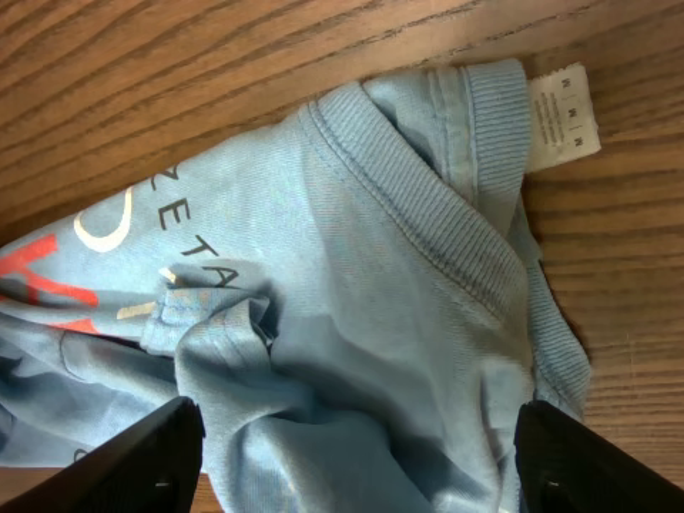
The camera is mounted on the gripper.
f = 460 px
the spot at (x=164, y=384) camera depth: 187 millimetres
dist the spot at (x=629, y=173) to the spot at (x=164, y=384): 182 millimetres
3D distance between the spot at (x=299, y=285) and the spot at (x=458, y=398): 67 millimetres
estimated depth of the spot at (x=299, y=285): 165 millimetres
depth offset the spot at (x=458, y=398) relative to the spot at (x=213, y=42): -28 millimetres
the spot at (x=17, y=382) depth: 246 millimetres
